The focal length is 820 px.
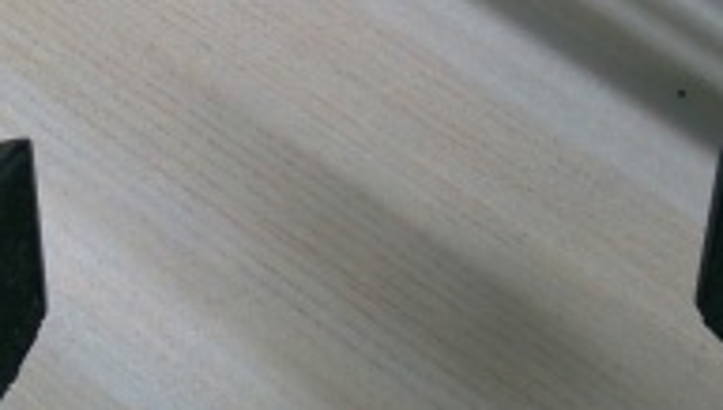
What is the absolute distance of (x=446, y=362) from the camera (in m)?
0.141

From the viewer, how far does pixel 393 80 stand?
0.144m

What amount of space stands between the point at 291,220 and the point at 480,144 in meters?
0.035

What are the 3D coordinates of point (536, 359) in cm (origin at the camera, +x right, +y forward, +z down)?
(2.8, 14.0, 2.5)

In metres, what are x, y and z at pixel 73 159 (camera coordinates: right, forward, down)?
(-0.053, 0.147, -0.008)

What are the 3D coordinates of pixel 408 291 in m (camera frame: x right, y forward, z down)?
(0.008, 0.142, 0.014)

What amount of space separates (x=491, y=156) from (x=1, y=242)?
85 mm

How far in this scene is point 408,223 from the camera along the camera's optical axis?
14.3 cm

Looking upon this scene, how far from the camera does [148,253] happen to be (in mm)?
145

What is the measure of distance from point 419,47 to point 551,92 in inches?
0.94

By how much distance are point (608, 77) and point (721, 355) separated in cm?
4.9

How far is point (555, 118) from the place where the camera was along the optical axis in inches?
5.59

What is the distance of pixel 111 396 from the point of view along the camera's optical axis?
5.68 inches

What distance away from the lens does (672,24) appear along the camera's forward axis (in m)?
0.142

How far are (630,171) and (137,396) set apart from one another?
9.3cm

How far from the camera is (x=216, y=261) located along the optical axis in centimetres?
14.4

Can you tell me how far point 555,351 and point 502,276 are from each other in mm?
15

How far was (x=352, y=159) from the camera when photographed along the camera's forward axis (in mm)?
144
